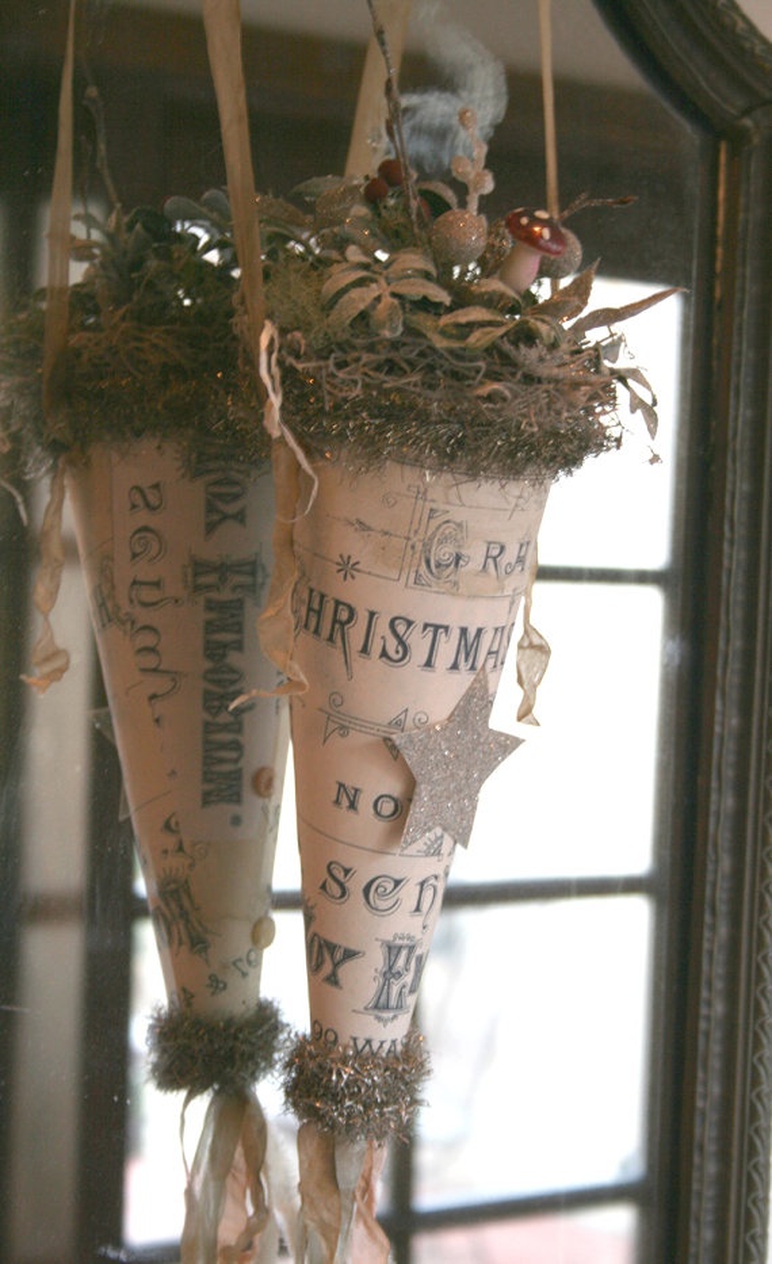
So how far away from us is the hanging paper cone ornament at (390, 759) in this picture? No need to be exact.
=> 63 cm
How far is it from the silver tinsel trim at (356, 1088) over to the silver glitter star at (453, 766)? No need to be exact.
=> 12 cm
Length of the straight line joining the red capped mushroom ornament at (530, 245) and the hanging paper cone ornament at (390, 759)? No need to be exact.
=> 18 cm
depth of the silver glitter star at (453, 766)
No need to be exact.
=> 64 cm
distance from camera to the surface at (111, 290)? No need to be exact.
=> 68 cm
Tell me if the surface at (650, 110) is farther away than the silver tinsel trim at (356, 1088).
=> yes
